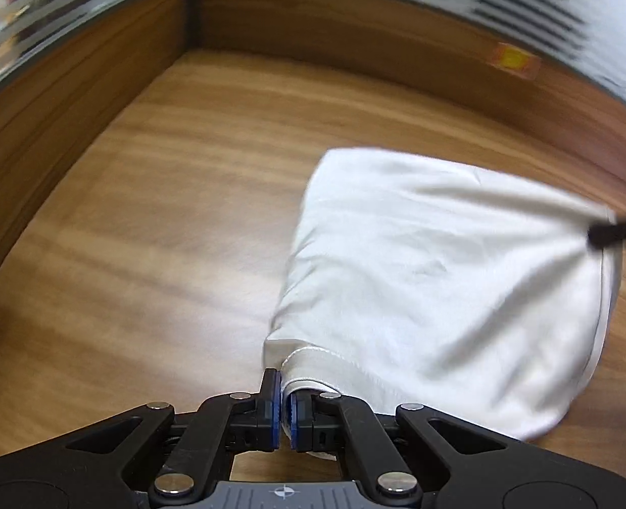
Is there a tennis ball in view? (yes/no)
No.
How far off is the surface at (67, 258) from whoever took this picture? Answer in cm.
Approx. 26.3 centimeters.
From where this photo was taken, how far away is the surface at (442, 121)? Answer in cm.
Approx. 47.5 centimeters.
Find a wooden desk. Give the pixel, then the depth in cm.
(157, 214), 30.4 centimeters
